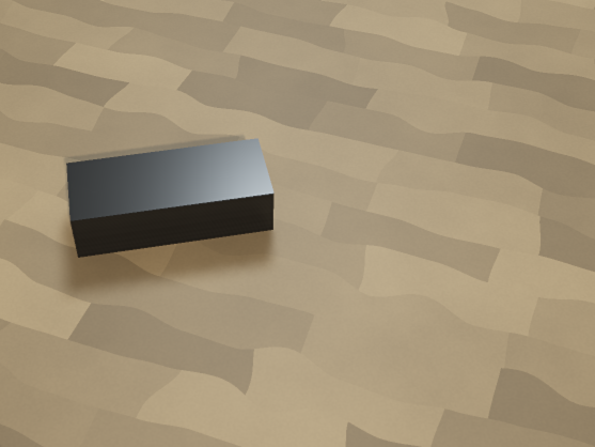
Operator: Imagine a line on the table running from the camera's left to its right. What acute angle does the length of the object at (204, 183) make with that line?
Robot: Roughly 13°.
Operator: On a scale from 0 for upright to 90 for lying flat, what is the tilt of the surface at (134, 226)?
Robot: Roughly 0°.
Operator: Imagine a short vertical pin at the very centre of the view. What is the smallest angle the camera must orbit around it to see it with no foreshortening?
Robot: Roughly 48°.
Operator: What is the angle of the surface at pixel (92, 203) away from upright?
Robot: Roughly 90°.
